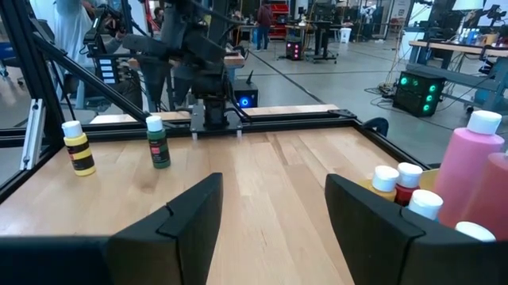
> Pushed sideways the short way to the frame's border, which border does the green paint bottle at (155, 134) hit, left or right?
left
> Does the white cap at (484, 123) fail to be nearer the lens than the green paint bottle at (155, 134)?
no
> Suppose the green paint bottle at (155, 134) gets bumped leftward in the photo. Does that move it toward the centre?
no
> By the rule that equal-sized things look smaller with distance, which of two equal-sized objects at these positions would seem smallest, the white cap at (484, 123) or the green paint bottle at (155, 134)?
the green paint bottle
